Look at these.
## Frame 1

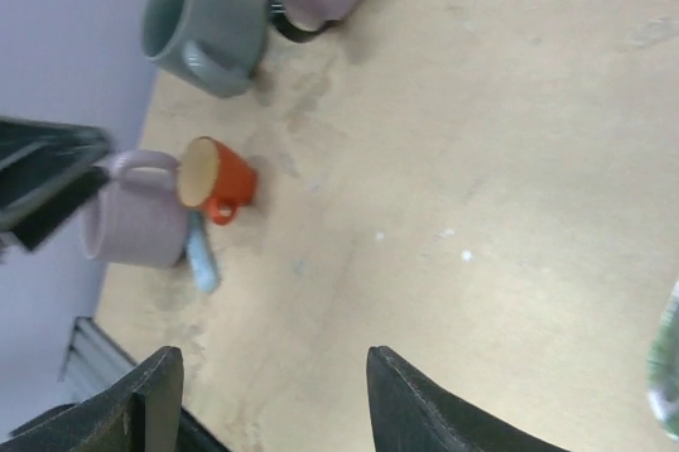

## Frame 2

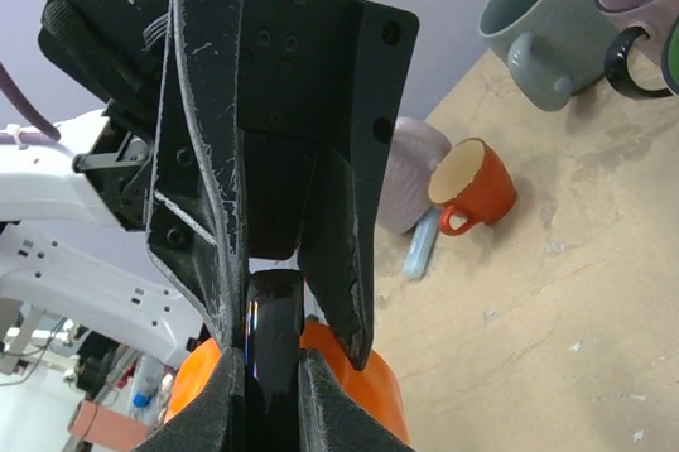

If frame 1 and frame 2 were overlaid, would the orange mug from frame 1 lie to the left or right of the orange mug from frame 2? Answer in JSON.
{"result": "left"}
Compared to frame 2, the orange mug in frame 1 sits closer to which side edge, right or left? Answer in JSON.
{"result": "left"}
